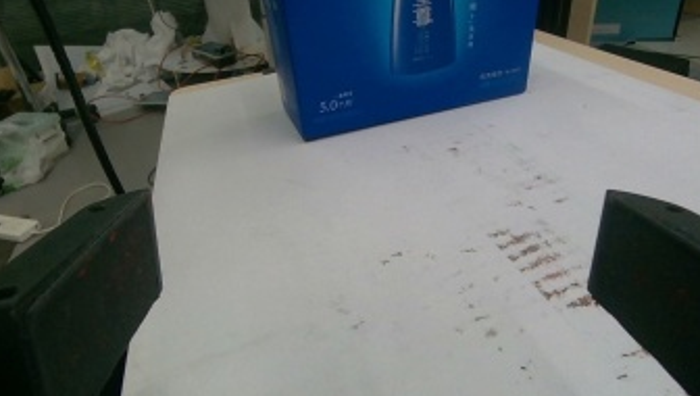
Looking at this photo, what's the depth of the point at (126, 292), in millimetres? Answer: 75 mm
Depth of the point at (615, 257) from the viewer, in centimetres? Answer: 8.9 cm
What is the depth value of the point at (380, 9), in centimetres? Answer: 38.8 cm
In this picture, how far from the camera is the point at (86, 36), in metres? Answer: 3.010 m
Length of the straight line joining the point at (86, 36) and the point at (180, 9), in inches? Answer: 26.8 in
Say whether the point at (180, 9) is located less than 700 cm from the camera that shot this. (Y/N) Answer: Y
